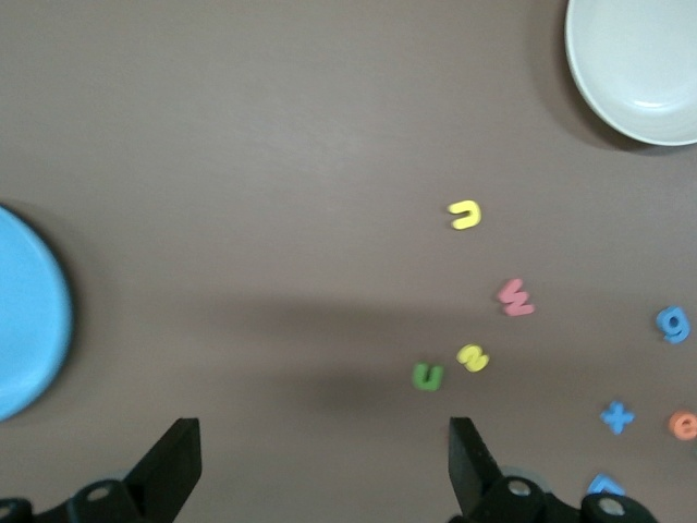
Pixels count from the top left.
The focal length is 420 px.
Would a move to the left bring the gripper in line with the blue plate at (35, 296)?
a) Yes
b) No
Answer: a) Yes
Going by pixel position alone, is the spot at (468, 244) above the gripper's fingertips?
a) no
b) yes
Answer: b) yes
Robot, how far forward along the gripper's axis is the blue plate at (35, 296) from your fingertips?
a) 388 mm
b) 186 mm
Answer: b) 186 mm
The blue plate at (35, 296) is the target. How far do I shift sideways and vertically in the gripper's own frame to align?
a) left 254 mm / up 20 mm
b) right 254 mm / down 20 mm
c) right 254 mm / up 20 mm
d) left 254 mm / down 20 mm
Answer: a) left 254 mm / up 20 mm
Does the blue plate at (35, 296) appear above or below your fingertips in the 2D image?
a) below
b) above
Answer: b) above
